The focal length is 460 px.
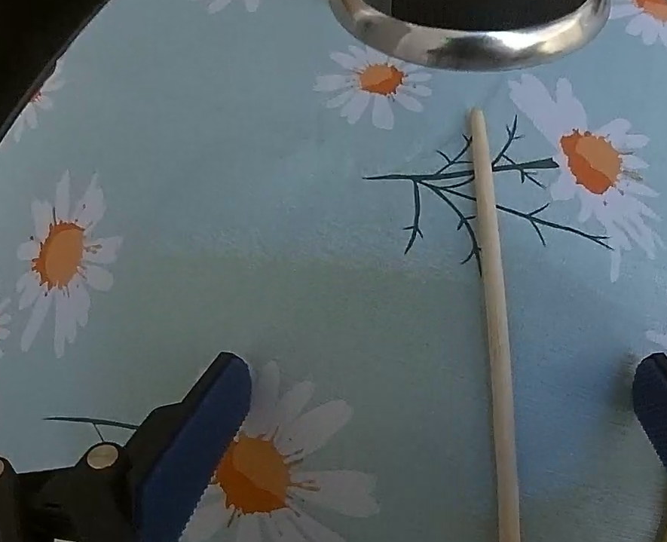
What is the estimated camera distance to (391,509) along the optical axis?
0.10 meters

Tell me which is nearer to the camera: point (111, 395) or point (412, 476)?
point (412, 476)

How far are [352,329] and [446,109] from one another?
0.07 meters

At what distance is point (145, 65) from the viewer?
176 mm

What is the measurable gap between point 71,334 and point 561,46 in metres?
0.20

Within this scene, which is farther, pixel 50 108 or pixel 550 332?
pixel 50 108

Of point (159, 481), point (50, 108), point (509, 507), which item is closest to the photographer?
point (159, 481)

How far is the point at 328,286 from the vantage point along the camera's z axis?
0.13 metres

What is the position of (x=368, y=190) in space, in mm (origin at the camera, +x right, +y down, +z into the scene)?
(10, -23, 134)

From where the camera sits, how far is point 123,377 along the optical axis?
5.20 inches

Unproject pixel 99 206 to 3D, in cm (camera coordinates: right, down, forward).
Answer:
(-8.8, -2.1, 15.5)

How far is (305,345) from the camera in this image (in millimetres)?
123

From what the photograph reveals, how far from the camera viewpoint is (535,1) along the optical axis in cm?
12.6

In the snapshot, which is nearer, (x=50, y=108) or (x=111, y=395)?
(x=111, y=395)

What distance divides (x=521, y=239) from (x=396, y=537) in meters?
0.09

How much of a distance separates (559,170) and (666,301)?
2.00 inches

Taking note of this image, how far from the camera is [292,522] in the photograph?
109 millimetres

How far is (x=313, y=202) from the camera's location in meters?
0.14

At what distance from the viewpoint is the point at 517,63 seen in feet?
0.45

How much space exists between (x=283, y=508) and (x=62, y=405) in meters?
0.08

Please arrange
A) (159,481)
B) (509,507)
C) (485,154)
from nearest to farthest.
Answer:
1. (159,481)
2. (509,507)
3. (485,154)

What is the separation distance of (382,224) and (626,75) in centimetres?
10.4

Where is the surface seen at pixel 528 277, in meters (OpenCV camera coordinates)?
(0.052, 0.002, 0.116)
